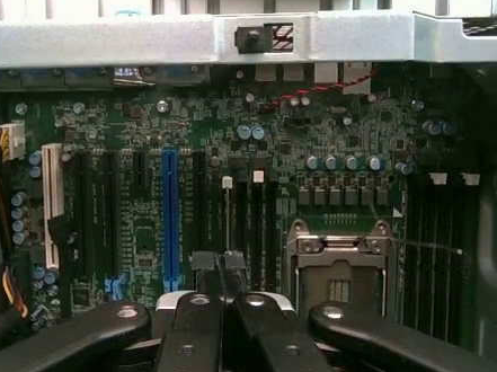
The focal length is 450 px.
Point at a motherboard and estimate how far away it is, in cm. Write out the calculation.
Location: (263, 164)
Edge pixels: (12, 191), (440, 202)
Size in the image = √((440 - 12)² + (202 - 191)²) = 428 px
Actual size ≈ 30.0 cm
Distance from the camera = focal length · actual size / size in the image = 450 · 30.0 / 428 = 31.5 cm
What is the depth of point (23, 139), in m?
0.310
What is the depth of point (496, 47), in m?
0.163
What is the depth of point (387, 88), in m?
0.298
